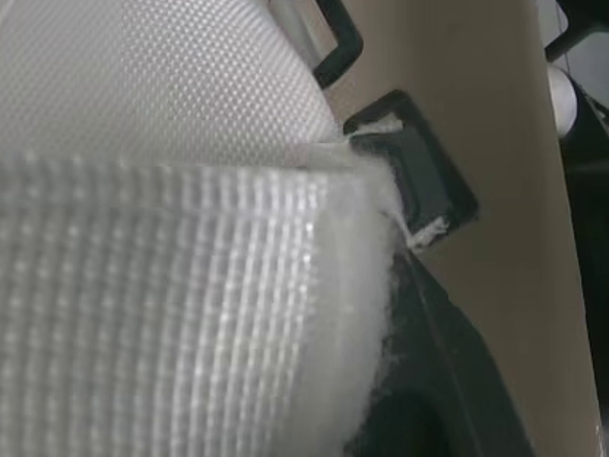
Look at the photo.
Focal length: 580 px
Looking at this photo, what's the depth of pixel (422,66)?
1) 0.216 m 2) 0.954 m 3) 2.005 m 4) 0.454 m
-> 1
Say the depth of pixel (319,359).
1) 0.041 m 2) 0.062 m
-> 2
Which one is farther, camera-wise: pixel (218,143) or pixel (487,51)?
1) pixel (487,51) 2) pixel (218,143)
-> 1
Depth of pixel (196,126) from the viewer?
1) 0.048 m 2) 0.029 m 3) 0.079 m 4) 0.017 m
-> 3
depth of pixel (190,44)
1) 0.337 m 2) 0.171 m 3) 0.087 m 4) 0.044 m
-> 3
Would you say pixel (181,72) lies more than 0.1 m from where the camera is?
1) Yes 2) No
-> 2
